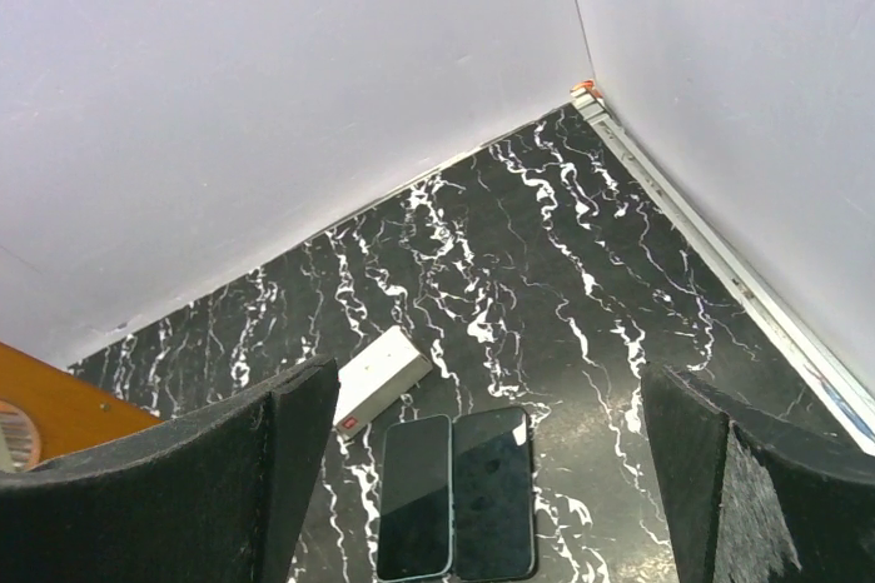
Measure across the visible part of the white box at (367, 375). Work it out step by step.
Physical size ~ 6.1 cm
Edge pixels: (353, 359), (390, 403)
Apparent size = sqrt((390 - 353)**2 + (403 - 359)**2) = 57 px
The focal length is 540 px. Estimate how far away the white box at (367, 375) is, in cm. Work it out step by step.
Depth = focal length * physical size / apparent size = 540 * 6.1 / 57 = 57.8 cm
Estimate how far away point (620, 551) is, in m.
0.420
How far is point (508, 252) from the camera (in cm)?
63.2
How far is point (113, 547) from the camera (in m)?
0.065
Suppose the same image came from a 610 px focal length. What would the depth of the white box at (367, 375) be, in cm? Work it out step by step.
Depth = focal length * physical size / apparent size = 610 * 6.1 / 57 = 65.3 cm
